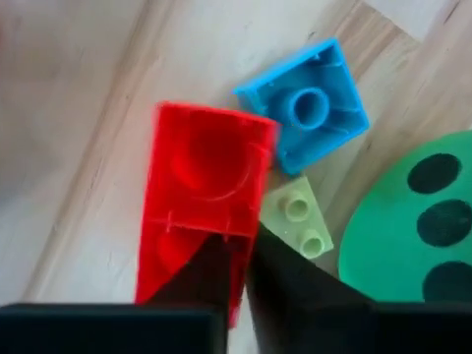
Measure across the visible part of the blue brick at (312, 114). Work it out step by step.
Real span ≈ 3.1 cm
Edges: (282, 62), (333, 149)
Span in pixels = √((333 − 282)² + (149 − 62)²) = 101 px
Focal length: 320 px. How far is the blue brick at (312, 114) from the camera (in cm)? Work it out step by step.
Depth = focal length × real span ÷ span in pixels = 320 × 3.1 ÷ 101 = 9.8 cm
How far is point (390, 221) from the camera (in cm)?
11.3
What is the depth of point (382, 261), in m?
0.108
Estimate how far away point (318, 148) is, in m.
0.101
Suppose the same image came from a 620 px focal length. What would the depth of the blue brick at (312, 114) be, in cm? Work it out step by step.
Depth = focal length × real span ÷ span in pixels = 620 × 3.1 ÷ 101 = 19.0 cm
